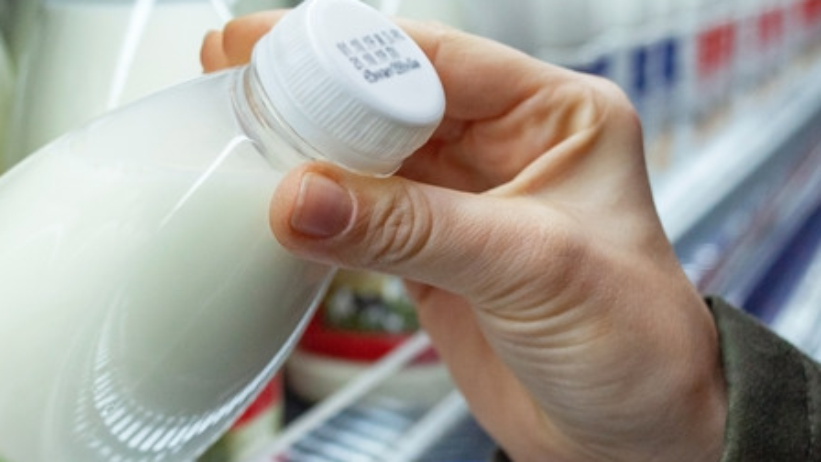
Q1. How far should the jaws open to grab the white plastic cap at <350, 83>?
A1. 1.6 inches

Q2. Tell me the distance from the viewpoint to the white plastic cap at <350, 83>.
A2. 15.3 inches

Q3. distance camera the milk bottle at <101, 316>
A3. 16.6 inches

